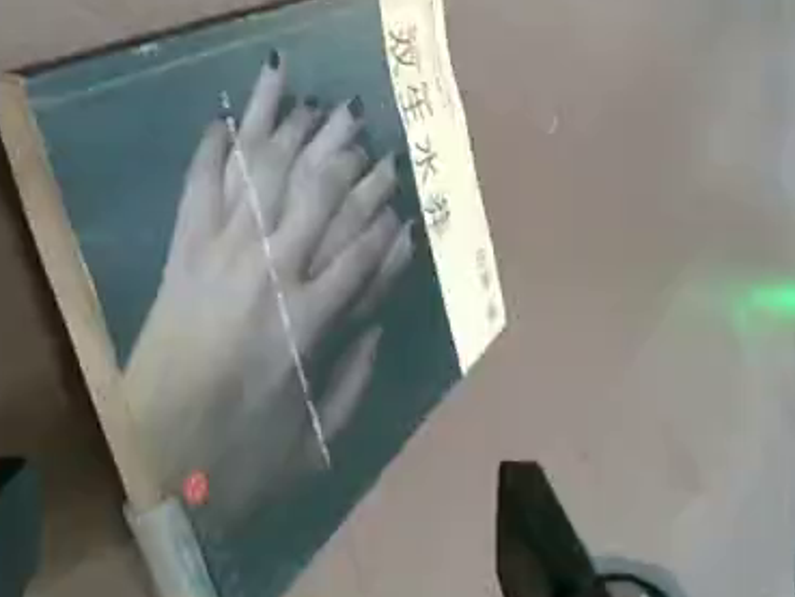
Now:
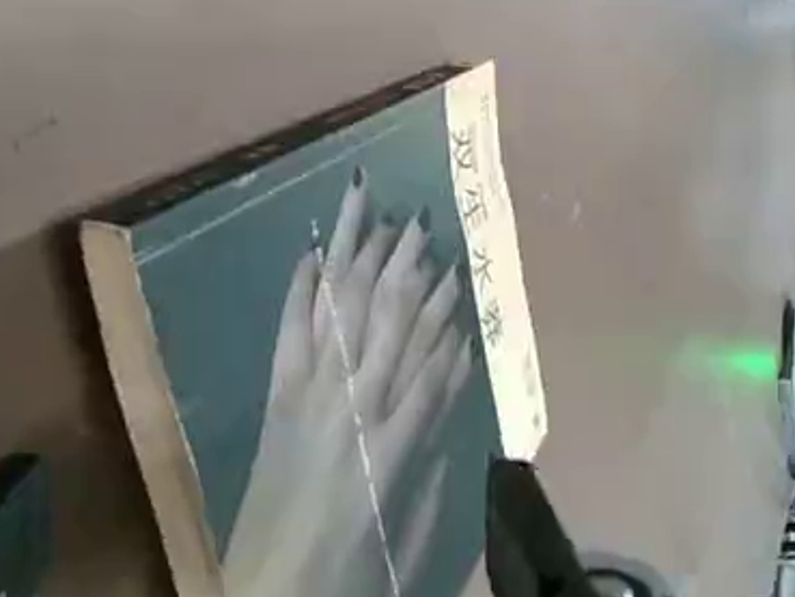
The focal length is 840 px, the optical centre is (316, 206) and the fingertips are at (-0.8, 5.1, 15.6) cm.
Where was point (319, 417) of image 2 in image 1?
[231, 267]
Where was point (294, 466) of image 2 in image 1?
[201, 305]
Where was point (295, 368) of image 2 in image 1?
[203, 221]
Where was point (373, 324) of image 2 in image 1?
[293, 195]
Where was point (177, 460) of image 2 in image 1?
[79, 277]
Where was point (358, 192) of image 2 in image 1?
[276, 74]
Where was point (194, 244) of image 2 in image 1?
[94, 99]
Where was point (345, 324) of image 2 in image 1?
[261, 190]
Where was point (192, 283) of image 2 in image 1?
[93, 134]
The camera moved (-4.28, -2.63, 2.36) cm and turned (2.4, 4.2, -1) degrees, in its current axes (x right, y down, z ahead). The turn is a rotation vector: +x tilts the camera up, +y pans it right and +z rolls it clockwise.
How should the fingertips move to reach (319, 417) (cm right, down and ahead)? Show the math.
Same point in image 1: (231, 267)
Lens distortion: small
Without the rotation = (231, 267) rotated by (-2.4, -4.2, 1) degrees = (166, 301)
Shift in x = 166 - 319 = -153 px
Pixels from centre = 166 - 316 = -150 px
Depth = (focal length * move right - pixels from centre * move ahead) / shift = (840 * (-4.28) - (-150) * 2.36) / (-153) = (-3595.2 - (-354)) / (-153) = -3241.2 / (-153) = 21.2 cm
Right of the camera = (x - centre x) * depth / focal length = (319 - 316) * 21.2 / 840 = 0.1 cm
Down from the camera = (y - centre y) * depth / focal length = (417 - 206) * 21.2 / 840 = 5.3 cm
Offset = (right, down, depth) - fingertips = (0.1, 5.3, 21.2) - (-0.8, 5.1, 15.6) = (0.9, 0.2, 5.6) cm
Between the fingers? no
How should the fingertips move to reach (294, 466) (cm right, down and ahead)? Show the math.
Same point in image 1: (201, 305)
Lens distortion: small
Without the rotation = (201, 305) rotated by (-2.4, -4.2, 1) degrees = (135, 340)
Shift in x = 135 - 294 = -159 px
Pixels from centre = 135 - 316 = -181 px
Depth = (focal length * move right - pixels from centre * move ahead) / shift = (840 * (-4.28) - (-181) * 2.36) / (-159) = (-3595.2 - (-427.16)) / (-159) = -3168.04 / (-159) = 19.9 cm
Right of the camera = (x - centre x) * depth / focal length = (294 - 316) * 19.9 / 840 = -0.5 cm
Down from the camera = (y - centre y) * depth / focal length = (466 - 206) * 19.9 / 840 = 6.2 cm
Offset = (right, down, depth) - fingertips = (-0.5, 6.2, 19.9) - (-0.8, 5.1, 15.6) = (0.3, 1.1, 4.3) cm
Between the fingers? no
